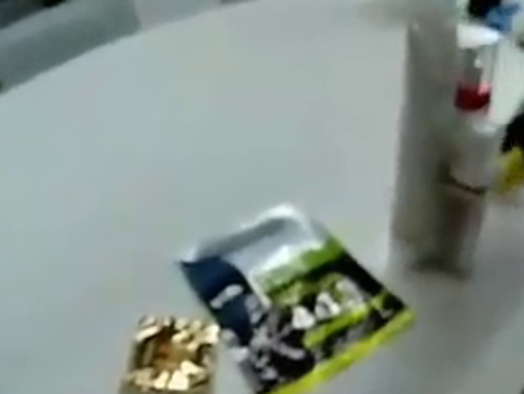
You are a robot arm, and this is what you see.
estimated width of the green-and-blue sachet ... 11 centimetres
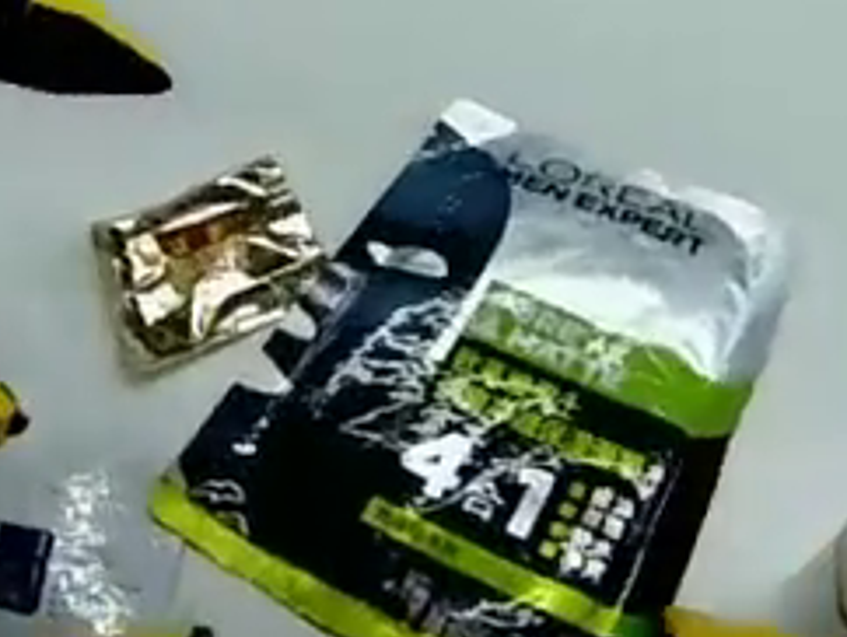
estimated width of the gold sachet ... 6 centimetres
